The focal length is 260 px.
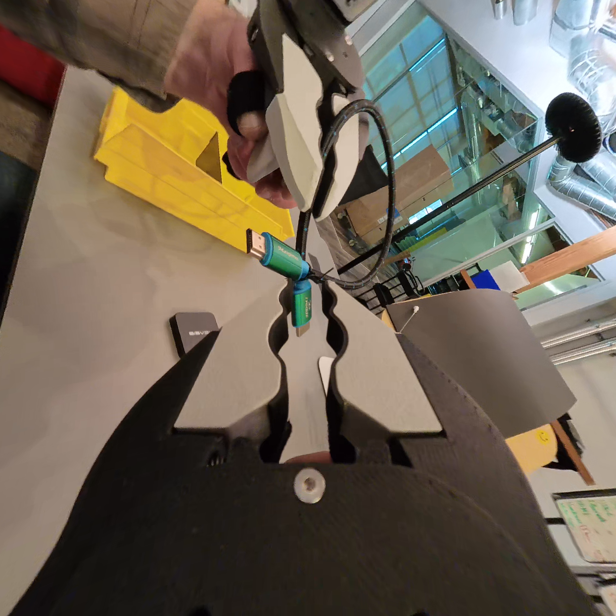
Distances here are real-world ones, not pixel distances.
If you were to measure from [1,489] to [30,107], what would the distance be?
156.4 cm

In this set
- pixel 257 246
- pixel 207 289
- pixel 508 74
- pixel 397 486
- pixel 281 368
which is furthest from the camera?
pixel 508 74

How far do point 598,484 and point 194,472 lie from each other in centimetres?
505.4

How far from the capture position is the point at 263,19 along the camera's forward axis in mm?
130

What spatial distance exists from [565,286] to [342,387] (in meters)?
4.53

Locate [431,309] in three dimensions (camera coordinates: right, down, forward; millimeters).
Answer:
(259, 3, 543)

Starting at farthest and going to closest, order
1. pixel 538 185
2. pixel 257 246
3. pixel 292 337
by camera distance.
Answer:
1. pixel 538 185
2. pixel 292 337
3. pixel 257 246

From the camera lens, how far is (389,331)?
9.6 cm

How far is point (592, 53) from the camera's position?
218.9cm

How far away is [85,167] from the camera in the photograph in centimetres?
33.3

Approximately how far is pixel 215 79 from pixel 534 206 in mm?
4958

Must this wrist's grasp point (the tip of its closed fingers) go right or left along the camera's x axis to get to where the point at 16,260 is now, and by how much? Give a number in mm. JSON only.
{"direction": "left", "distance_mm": 268}

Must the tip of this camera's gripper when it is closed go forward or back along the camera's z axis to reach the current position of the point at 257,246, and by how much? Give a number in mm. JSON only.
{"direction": "back", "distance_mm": 30}

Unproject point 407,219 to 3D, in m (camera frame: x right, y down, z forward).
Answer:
(1.513, -1.342, 3.937)

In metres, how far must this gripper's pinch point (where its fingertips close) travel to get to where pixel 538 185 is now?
4.75

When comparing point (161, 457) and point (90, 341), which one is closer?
point (161, 457)

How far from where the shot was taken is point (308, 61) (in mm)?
148

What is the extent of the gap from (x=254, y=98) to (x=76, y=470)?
297mm

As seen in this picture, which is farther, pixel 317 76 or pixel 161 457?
pixel 317 76

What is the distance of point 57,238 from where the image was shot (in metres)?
0.27

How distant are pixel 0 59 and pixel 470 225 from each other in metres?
5.30

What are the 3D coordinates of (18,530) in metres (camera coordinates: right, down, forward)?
(-0.192, 0.148, 0.172)

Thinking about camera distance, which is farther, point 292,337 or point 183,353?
point 292,337

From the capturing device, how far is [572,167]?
9.028 ft

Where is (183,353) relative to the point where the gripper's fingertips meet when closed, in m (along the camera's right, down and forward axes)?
(-0.150, 0.069, 0.159)

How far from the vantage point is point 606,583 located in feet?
3.35

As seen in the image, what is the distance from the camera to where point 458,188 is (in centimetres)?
403.8
